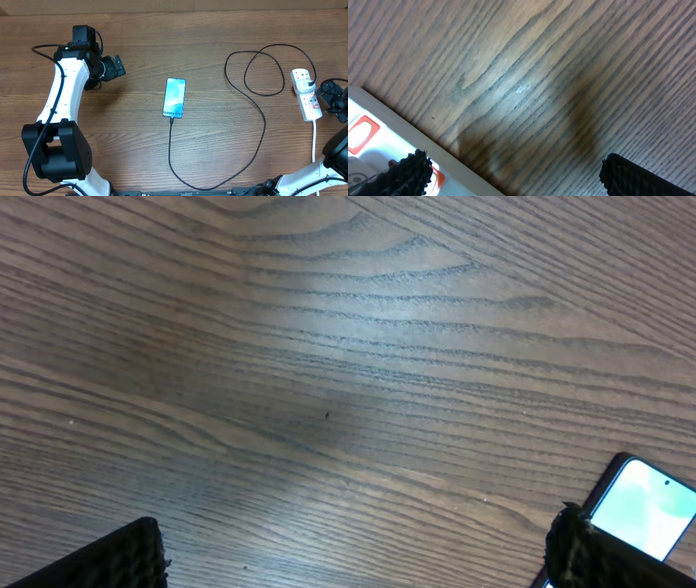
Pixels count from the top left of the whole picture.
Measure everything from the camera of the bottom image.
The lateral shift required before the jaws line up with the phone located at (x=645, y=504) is 19.6cm to the right.
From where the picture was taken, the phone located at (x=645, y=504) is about 24.3cm away.
